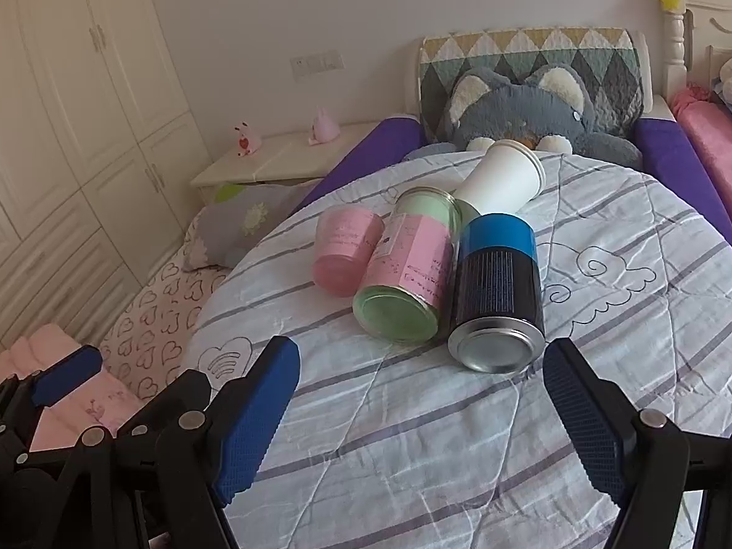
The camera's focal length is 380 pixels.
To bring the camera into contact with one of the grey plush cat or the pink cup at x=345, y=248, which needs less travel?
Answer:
the pink cup
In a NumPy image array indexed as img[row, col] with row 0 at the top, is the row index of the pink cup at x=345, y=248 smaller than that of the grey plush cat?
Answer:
no
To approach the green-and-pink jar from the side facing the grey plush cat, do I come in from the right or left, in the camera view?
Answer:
right
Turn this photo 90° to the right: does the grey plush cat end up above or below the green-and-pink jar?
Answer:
below
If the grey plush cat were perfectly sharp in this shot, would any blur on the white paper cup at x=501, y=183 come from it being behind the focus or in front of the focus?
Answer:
in front of the focus
